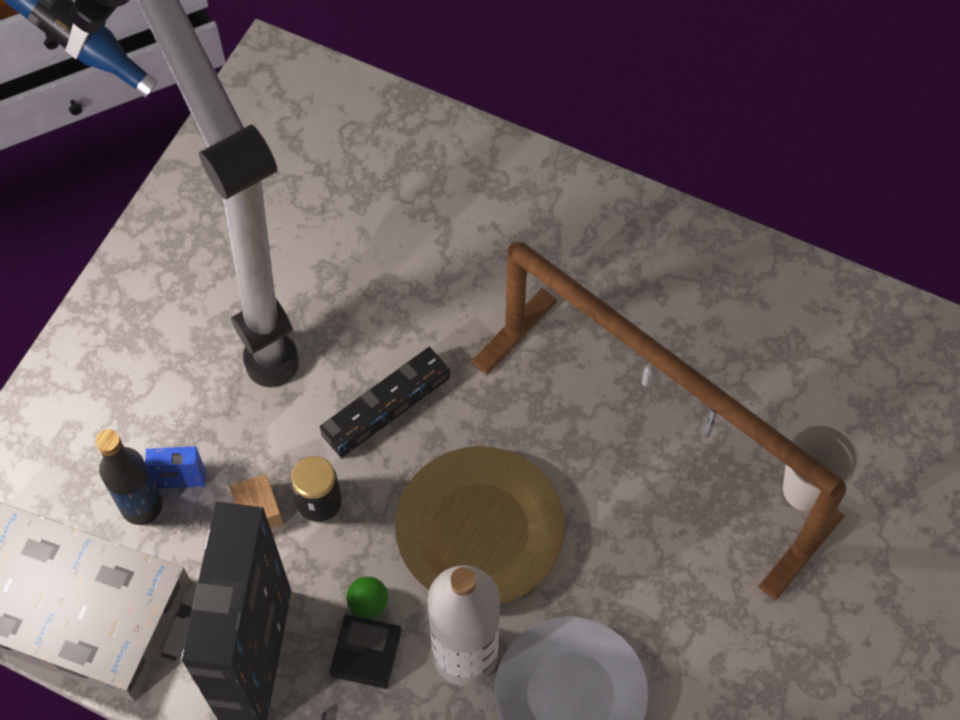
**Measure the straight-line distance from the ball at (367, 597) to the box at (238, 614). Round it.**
0.3 m.

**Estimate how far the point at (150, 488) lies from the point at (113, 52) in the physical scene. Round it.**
0.6 m.

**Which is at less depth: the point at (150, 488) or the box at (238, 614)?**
The box at (238, 614).

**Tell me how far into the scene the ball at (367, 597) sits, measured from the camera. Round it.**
2.2 m.

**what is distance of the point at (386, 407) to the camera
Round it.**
2.3 m.

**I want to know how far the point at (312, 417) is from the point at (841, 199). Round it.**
1.6 m.

